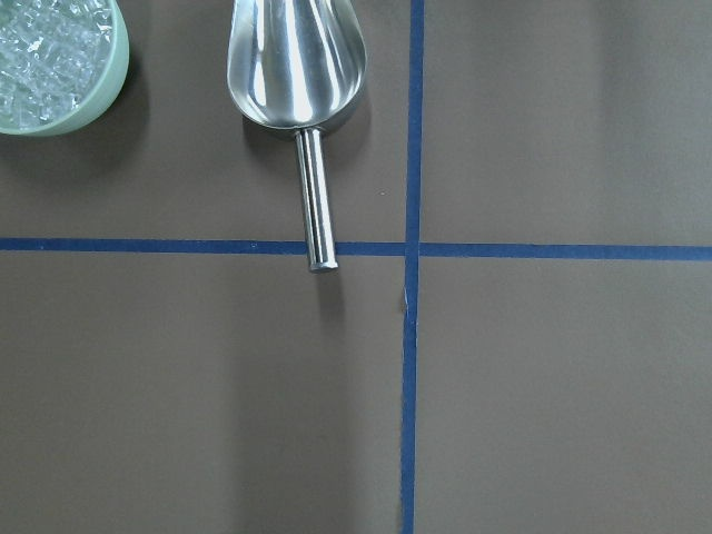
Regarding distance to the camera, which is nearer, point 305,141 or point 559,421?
point 305,141

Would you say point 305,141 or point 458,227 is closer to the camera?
point 305,141

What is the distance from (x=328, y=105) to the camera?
35.9 centimetres

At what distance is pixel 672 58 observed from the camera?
36.7 centimetres

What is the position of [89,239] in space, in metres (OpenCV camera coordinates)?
(-0.207, -0.020, 0.397)

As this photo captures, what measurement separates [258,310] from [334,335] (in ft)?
0.196

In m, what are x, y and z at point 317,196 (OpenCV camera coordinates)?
(-0.026, -0.045, 0.333)

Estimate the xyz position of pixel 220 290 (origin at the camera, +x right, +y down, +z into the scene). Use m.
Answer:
(-0.103, 0.019, 0.388)

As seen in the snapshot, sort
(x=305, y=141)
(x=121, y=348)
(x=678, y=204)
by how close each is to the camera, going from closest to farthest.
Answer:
(x=305, y=141), (x=678, y=204), (x=121, y=348)

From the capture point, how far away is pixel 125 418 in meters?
0.390

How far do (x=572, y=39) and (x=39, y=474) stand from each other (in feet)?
1.694

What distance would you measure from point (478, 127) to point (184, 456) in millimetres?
328

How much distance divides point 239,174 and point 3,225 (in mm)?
194

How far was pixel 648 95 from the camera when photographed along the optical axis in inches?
14.45

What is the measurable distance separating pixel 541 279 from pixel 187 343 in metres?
0.265

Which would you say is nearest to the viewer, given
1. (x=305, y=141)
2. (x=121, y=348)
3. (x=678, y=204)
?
(x=305, y=141)

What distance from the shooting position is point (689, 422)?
0.356 metres

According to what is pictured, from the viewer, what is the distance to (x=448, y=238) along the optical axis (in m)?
0.375

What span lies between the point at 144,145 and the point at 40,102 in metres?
0.072

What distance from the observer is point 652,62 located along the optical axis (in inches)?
14.47

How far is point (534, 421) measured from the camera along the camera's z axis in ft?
1.196

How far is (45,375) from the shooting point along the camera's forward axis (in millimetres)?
396

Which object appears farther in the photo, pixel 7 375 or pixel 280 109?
pixel 7 375
